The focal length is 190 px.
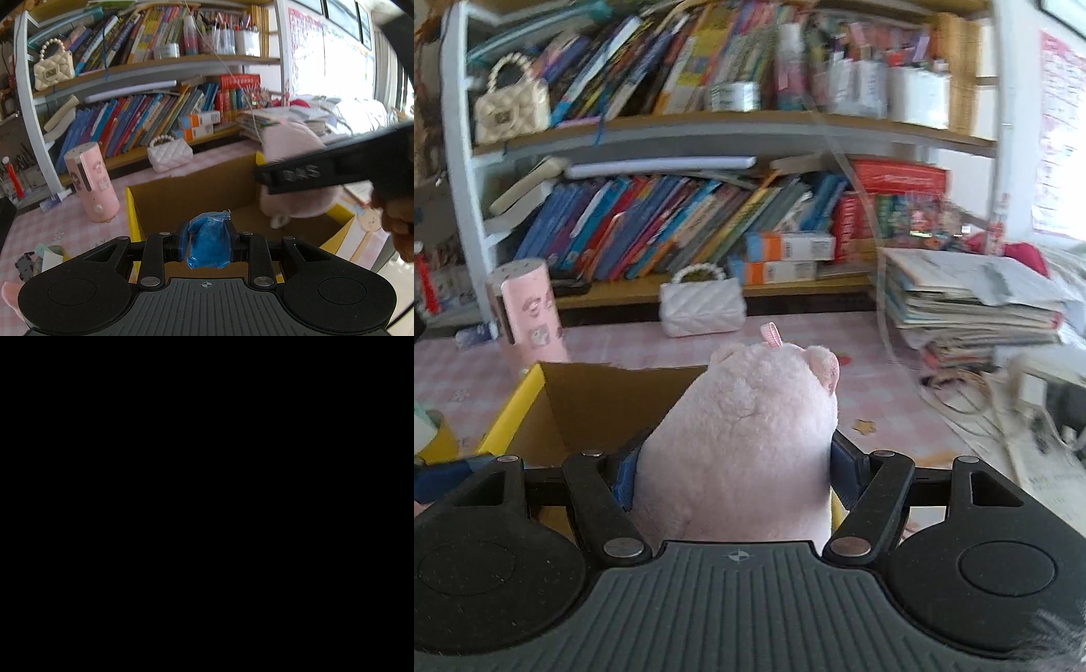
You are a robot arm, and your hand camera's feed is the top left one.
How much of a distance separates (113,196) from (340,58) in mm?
2118

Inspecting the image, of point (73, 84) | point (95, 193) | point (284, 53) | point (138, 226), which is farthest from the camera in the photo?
point (284, 53)

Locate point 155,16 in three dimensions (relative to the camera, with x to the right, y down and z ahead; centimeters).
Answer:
(-17.4, -53.4, 45.4)

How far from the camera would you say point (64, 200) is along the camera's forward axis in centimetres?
45.5

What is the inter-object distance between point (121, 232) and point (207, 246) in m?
0.296

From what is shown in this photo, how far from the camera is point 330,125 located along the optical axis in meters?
0.605

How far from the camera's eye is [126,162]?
0.572 m

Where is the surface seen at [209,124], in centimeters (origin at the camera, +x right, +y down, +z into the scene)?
(0.4, -19.4, 67.0)

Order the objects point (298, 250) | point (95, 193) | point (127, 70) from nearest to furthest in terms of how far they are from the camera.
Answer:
point (298, 250)
point (95, 193)
point (127, 70)

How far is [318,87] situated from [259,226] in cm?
148.6

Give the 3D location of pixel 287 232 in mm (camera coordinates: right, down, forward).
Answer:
(140, 96, 312)

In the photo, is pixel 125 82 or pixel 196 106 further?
pixel 196 106

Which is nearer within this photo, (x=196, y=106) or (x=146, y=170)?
(x=146, y=170)

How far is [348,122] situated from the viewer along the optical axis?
1.178 metres

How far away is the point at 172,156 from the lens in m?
0.540

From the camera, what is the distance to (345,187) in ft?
1.308

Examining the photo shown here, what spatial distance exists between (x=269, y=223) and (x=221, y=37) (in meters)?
0.580

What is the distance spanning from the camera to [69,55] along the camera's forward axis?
0.342 meters

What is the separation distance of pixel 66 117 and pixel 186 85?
1.358 feet

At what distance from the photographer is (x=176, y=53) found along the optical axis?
48.9 centimetres

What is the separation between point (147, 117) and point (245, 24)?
0.494m

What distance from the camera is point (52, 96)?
17.00 inches

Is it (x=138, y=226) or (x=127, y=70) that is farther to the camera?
(x=127, y=70)
